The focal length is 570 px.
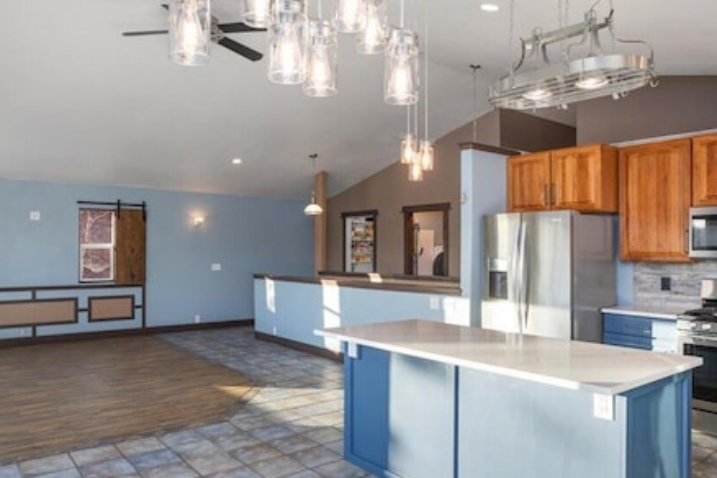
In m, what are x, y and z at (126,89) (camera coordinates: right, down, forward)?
(-2.43, -1.56, 5.89)

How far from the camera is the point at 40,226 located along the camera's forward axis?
7868mm

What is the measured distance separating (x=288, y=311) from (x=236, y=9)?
396cm

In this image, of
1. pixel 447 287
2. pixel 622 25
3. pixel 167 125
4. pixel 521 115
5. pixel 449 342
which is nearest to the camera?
pixel 449 342

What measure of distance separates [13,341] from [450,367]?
709 cm

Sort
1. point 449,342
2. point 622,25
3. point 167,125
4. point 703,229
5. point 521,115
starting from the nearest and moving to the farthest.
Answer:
point 449,342
point 622,25
point 703,229
point 167,125
point 521,115

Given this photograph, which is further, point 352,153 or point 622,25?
point 352,153

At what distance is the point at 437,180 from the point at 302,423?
5.41 meters

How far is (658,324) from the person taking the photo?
177 inches

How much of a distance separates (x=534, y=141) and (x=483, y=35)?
400cm

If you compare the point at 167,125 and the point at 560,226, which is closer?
the point at 560,226

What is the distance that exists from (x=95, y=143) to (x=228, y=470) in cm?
508

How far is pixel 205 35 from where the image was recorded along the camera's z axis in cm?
192

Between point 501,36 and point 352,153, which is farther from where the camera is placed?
point 352,153

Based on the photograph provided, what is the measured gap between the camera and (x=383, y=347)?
2.99m

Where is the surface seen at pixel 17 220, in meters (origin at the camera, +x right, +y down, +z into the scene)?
(-4.73, -0.26, 7.68)

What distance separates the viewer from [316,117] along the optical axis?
7.36 m

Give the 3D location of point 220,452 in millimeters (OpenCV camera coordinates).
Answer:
(-914, 1409, 3660)

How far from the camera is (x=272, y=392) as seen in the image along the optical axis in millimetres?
5194

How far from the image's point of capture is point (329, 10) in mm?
4595

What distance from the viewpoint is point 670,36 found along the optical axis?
3.93 m

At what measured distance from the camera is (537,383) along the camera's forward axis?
8.23ft

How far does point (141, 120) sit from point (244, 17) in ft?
17.1
